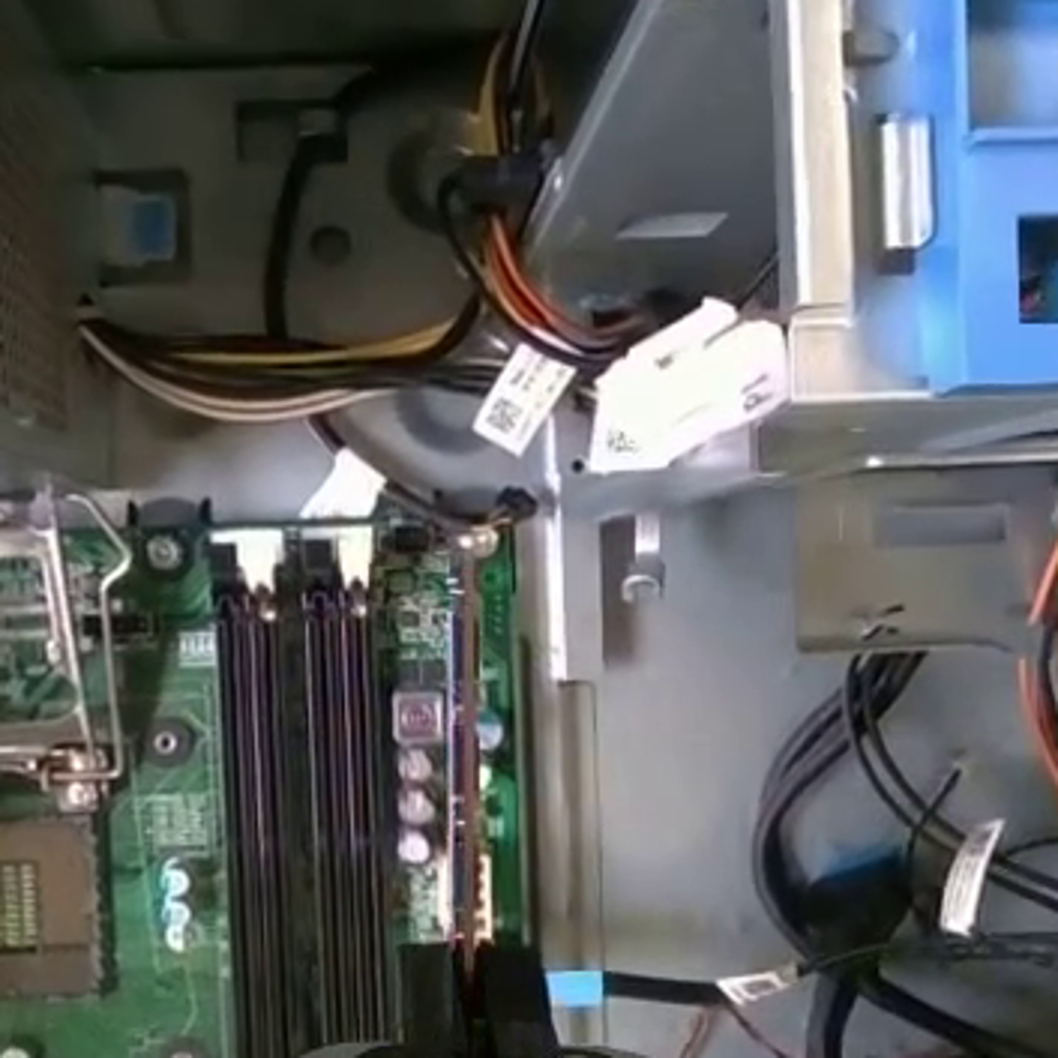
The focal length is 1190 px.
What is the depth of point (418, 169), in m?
0.28
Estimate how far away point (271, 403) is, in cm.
26.7
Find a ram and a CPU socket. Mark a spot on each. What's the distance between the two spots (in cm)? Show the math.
Ram: pixel (454, 765), depth: about 26.0 cm
CPU socket: pixel (16, 915), depth: about 27.2 cm
Offset in the image plane: about 10.6 cm
Depth offset = 27.2 - 26.0 = 1.2 cm
Straight-line distance = sqrt(offset in the image plane^2 + depth offset^2) = sqrt(10.6^2 + 1.2^2) = 10.7 cm
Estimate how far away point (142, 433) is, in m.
0.28
